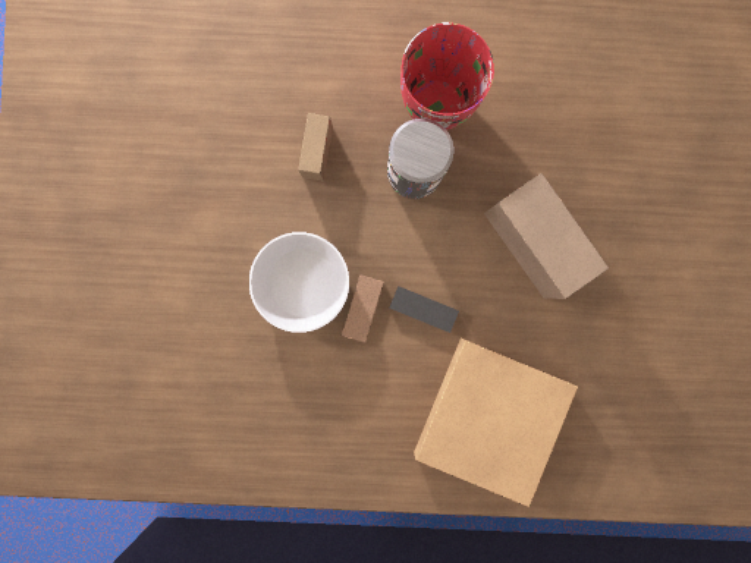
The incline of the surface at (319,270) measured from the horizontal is 0°.
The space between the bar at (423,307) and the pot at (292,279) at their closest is 0.054m.
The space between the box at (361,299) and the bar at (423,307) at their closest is 0.015m.
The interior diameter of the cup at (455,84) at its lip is 0.091m.
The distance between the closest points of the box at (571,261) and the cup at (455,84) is 0.093m.
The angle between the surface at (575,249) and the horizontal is 0°.
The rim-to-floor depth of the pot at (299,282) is 0.047m.
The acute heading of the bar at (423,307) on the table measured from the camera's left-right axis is 22°.
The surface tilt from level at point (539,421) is 0°.
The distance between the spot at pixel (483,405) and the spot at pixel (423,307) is 0.132m.
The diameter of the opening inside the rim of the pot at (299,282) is 0.108m.
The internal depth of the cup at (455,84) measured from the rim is 0.123m.
